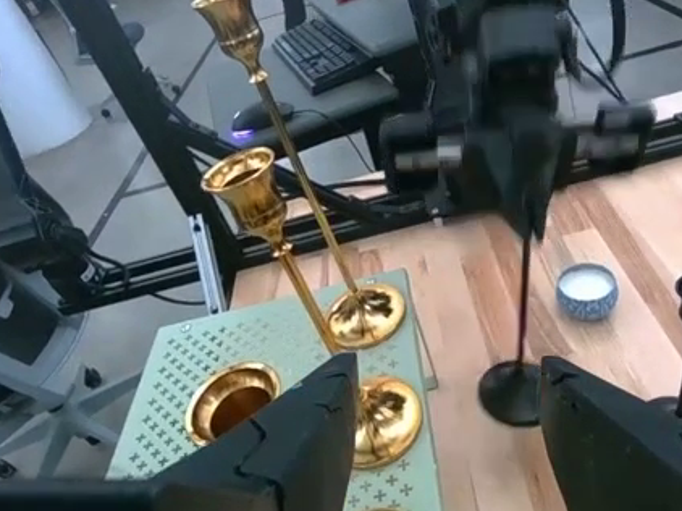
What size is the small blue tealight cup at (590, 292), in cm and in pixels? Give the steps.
Physical span ~ 6.0 cm
Endpoints: (556, 292), (618, 292)
Span in pixels = 618 - 556 = 62 px
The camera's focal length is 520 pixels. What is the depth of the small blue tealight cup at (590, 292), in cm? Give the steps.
Depth = focal length * physical span / span in pixels = 520 * 6.0 / 62 = 50.3 cm
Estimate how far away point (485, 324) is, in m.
0.59
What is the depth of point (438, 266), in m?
0.68
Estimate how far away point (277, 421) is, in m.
0.07
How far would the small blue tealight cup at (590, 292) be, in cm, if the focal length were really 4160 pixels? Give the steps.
Depth = focal length * physical span / span in pixels = 4160 * 6.0 / 62 = 402.6 cm
